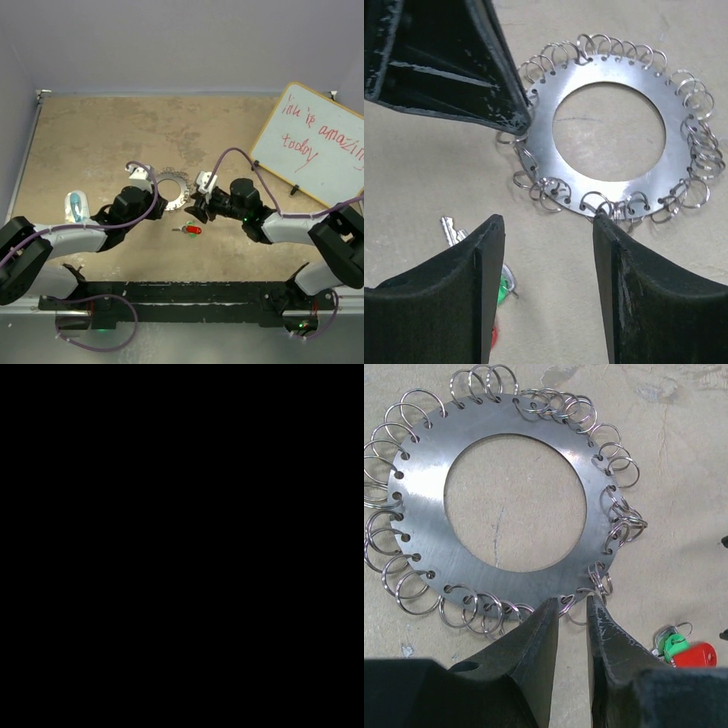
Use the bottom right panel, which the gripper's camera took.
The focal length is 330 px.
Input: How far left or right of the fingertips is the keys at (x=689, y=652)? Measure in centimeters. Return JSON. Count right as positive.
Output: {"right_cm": 7.5}
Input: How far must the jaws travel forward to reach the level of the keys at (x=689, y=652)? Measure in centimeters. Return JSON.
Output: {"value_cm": 1.5}
